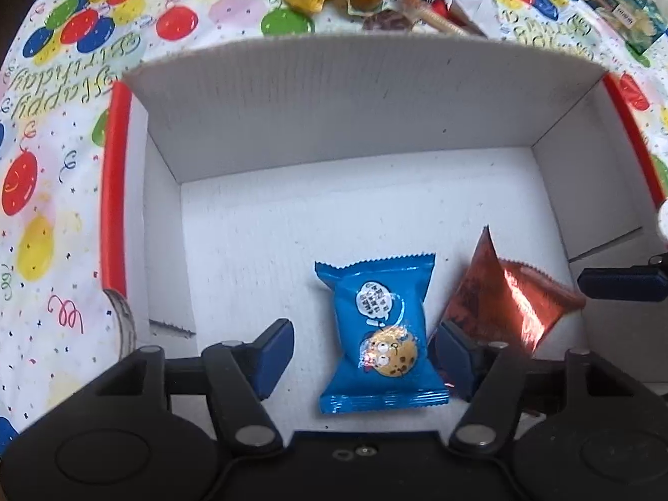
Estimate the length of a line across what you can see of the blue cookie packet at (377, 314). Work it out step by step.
True size ≈ 8.1 cm
Opposite edges: (373, 260), (384, 409)
Size in pixels = √((384 - 373)² + (409 - 260)²) = 149 px
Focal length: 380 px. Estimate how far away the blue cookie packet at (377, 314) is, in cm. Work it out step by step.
Distance from the camera = focal length · true size / size in pixels = 380 · 8.1 / 149 = 20.7 cm
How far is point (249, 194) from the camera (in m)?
0.23
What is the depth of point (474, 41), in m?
0.16
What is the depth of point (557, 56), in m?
0.18
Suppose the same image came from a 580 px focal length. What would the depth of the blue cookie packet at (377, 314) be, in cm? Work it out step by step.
Distance from the camera = focal length · true size / size in pixels = 580 · 8.1 / 149 = 31.5 cm
